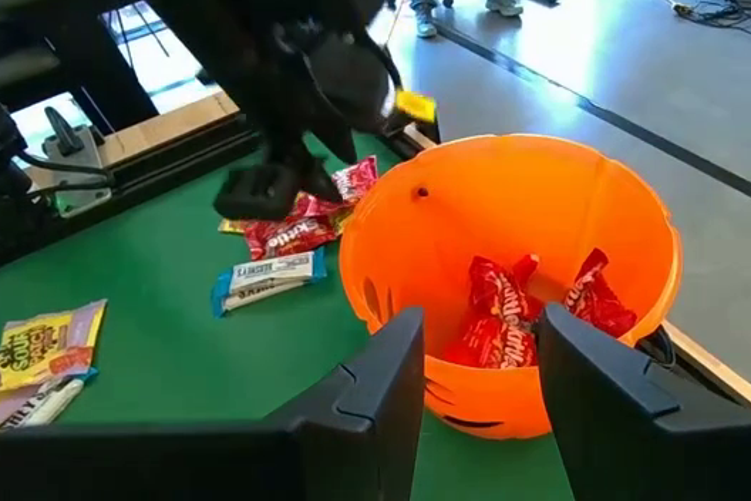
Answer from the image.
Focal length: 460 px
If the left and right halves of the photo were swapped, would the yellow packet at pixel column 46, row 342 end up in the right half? yes
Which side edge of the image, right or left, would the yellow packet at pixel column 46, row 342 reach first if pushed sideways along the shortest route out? left
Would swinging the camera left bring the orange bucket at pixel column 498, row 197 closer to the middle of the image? no
